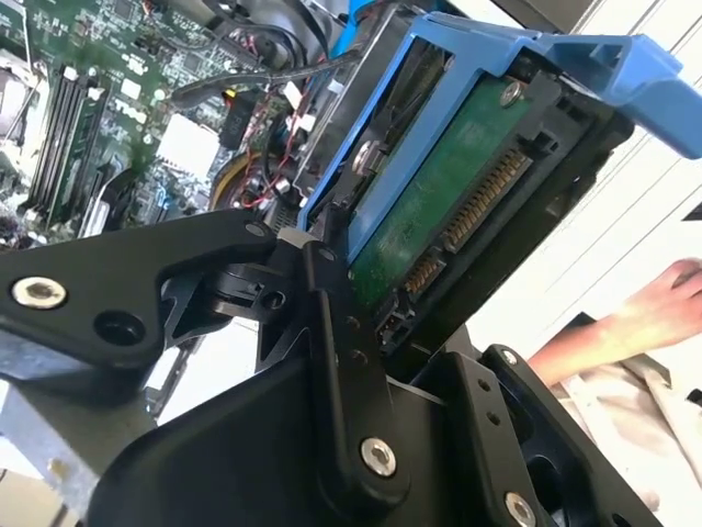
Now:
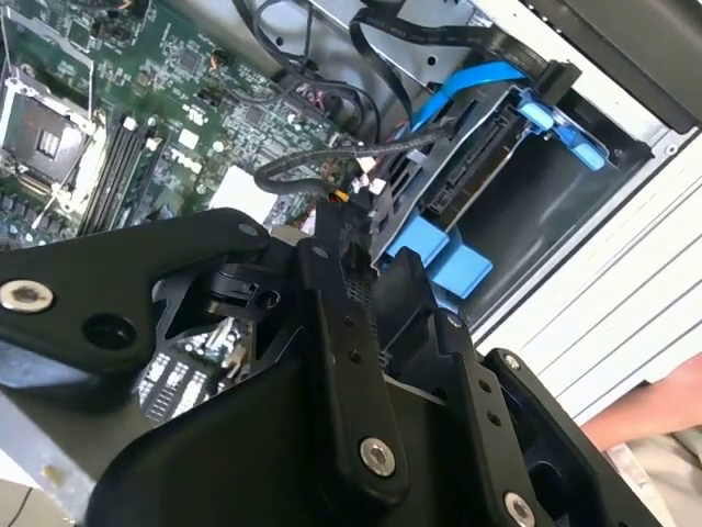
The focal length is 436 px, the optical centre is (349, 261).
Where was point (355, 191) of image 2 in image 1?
[289, 129]
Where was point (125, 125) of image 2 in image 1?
[66, 75]
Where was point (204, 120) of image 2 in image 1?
[144, 69]
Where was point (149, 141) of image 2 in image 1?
[91, 90]
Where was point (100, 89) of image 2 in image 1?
[38, 40]
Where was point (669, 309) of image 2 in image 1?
[596, 237]
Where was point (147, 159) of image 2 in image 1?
[91, 109]
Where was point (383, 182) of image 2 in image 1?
[312, 118]
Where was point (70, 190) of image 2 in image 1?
[19, 145]
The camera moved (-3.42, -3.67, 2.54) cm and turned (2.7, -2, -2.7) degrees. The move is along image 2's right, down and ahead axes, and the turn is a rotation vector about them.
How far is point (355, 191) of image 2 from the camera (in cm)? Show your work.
Same point in image 1: (289, 129)
Lens distortion: small
With the camera's turn undone = (289, 129) rotated by (-2.7, 2, 2.7) degrees = (311, 149)
Parallax in x = 311 - 355 = -44 px
Pixels from centre = 311 - 349 = -38 px
Depth = (focal length × move right - pixels from centre × move ahead) / parallax = (436 × (-3.42) - (-38) × 2.54) / (-44) = (-1491.12 - (-96.52)) / (-44) = -1394.6 / (-44) = 31.7 cm
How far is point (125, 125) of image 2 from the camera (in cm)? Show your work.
Same point in image 1: (66, 75)
Lens distortion: small
With the camera's turn undone = (66, 75) rotated by (-2.7, 2, 2.7) degrees = (100, 90)
Parallax in y = 90 - 125 = -35 px
Pixels from centre = 90 - 261 = -171 px
Depth = (focal length × move down - pixels from centre × move ahead) / parallax = (436 × (-3.67) - (-171) × 2.54) / (-35) = (-1600.12 - (-434.34)) / (-35) = -1165.78 / (-35) = 33.3 cm
